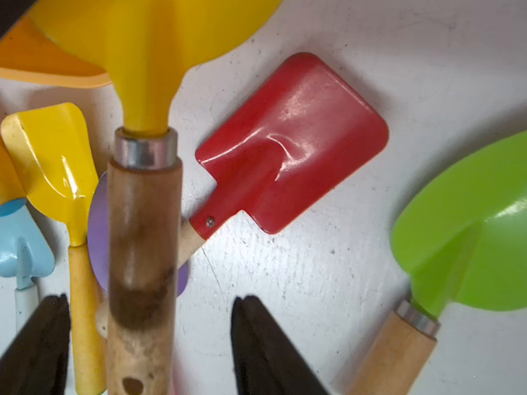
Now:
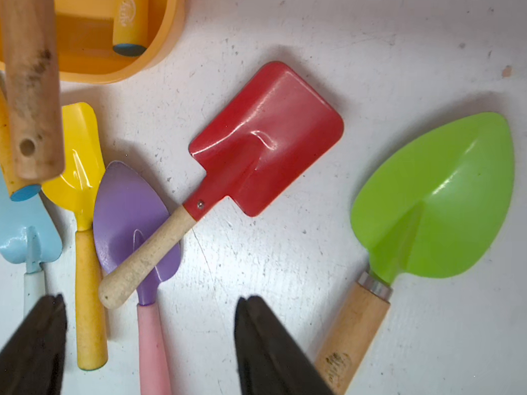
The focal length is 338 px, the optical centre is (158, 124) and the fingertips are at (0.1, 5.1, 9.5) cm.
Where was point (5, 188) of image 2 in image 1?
out of view
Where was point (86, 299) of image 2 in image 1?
[83, 321]
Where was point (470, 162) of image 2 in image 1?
out of view
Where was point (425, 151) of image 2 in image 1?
[491, 164]
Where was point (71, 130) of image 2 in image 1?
[58, 132]
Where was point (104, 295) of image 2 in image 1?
[100, 323]
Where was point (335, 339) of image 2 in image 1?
[370, 378]
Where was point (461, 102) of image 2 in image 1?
out of view
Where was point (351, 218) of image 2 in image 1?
[391, 239]
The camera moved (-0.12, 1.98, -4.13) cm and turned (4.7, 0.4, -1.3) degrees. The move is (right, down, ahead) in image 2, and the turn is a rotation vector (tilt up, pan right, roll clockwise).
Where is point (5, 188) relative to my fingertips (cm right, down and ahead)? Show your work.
In image 1: out of view, so can't triangulate
Depth by eye ≈ 30.3 cm
Right of the camera ≈ -13.7 cm
Down from the camera ≈ 5.4 cm
From the fingertips = (right, down, depth) − fingertips = (-13.7, 5.4, 30.3) − (0.1, 5.1, 9.5) = (-13.8, 0.3, 20.8) cm
Would closing now pinch that exact spot? no
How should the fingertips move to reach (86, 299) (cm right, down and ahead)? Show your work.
In image 1: (83, 321)
Lens distortion: small
Corrected for the turn = (83, 321) rotated by (-4.7, -0.4, 1.3) degrees = (71, 359)
Disparity in y = 359 − 299 = 60 px
Pixels from centre = 359 − 124 = 235 px
Depth = (focal length × move down − pixels from centre × move ahead) / disparity = (338 × 1.98 − 235 × (-4.13)) / 60 = (669.24 − (-970.55)) / 60 = 1639.79 / 60 = 27.3 cm
Right of the camera ≈ -5.8 cm
Down from the camera ≈ 13.2 cm
From the fingertips = (right, down, depth) − fingertips = (-5.8, 13.2, 27.3) − (0.1, 5.1, 9.5) = (-5.9, 8.1, 17.8) cm
Would closing now pinch that exact spot? no
